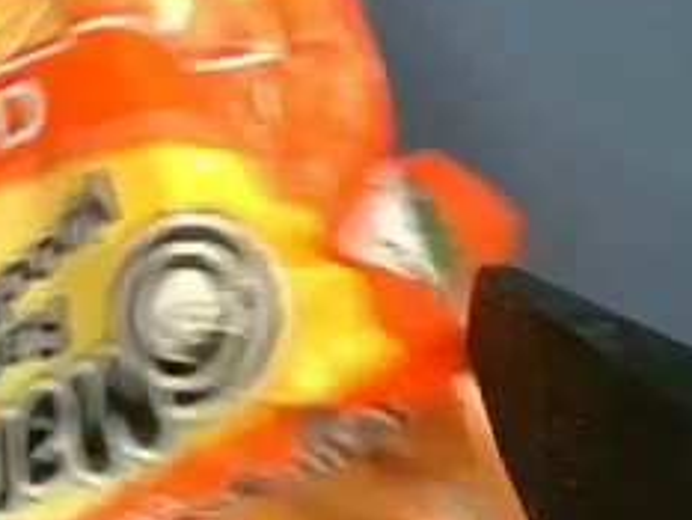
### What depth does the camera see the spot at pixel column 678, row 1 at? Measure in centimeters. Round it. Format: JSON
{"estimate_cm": 15}

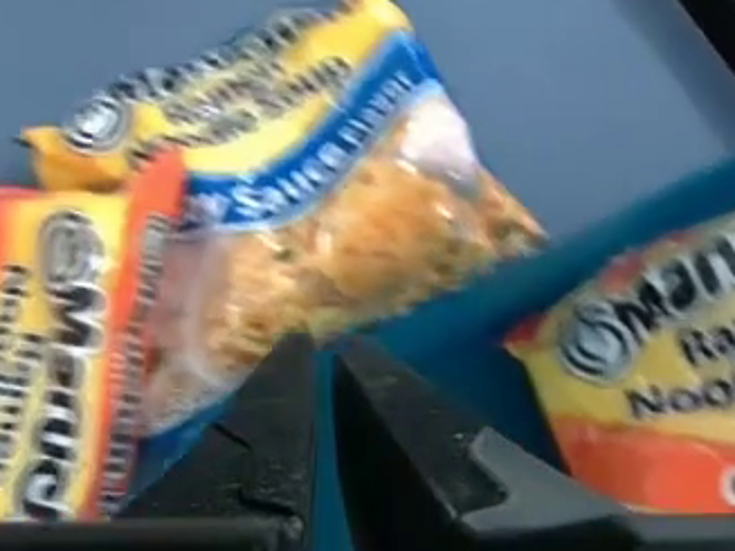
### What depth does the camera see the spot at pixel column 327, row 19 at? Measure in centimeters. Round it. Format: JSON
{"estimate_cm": 21}

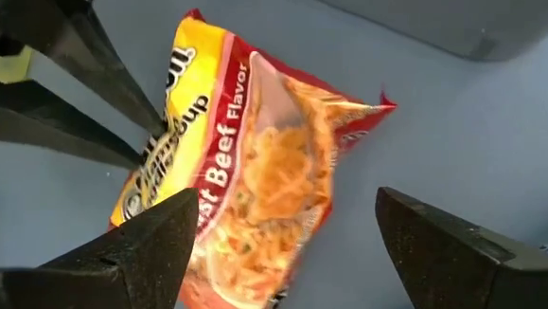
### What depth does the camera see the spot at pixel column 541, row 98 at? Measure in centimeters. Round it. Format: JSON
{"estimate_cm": 14}

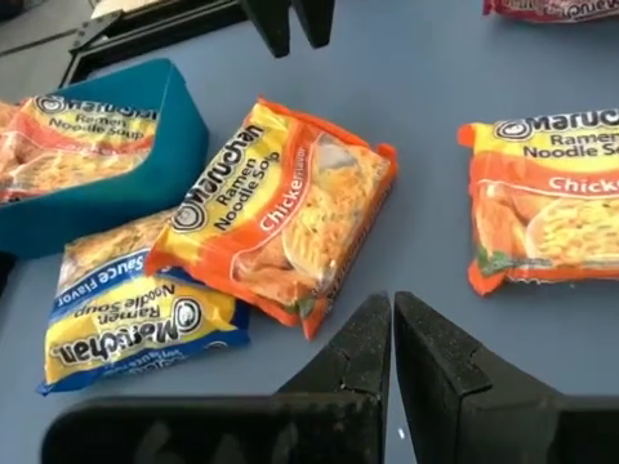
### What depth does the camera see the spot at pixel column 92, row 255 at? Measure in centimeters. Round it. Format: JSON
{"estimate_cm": 29}

